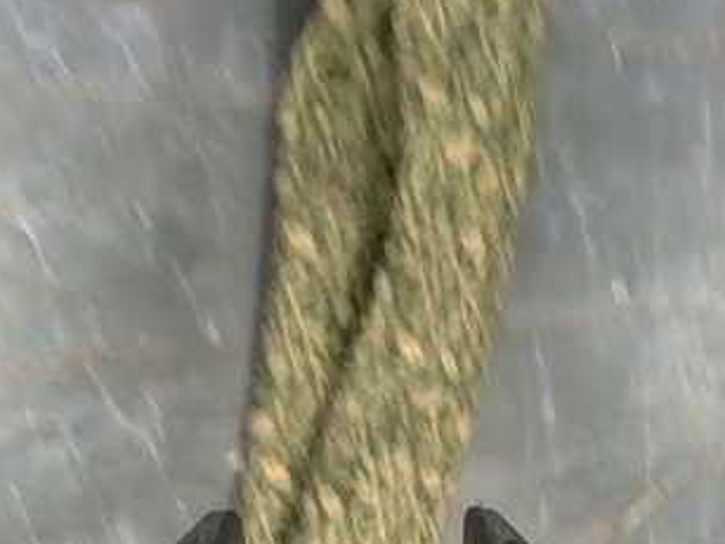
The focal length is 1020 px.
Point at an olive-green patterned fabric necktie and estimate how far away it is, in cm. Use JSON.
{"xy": [407, 109], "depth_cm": 22.1}
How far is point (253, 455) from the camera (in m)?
0.248
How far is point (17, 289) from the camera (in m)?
0.227
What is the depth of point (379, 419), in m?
0.244
